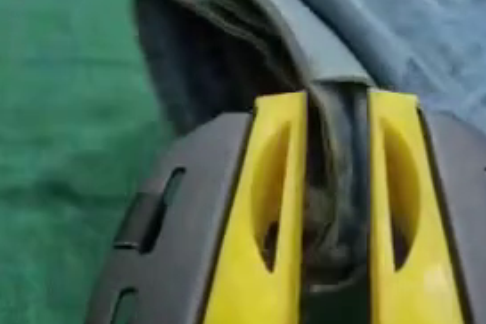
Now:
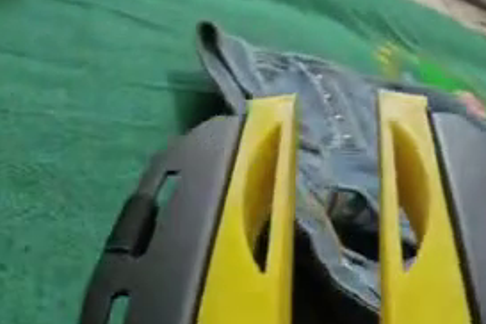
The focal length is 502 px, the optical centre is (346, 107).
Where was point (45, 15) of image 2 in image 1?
out of view
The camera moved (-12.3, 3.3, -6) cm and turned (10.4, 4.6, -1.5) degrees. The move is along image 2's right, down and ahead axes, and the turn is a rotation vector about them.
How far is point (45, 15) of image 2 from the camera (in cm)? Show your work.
Same point in image 1: out of view, so can't triangulate
Depth ≈ 36.5 cm
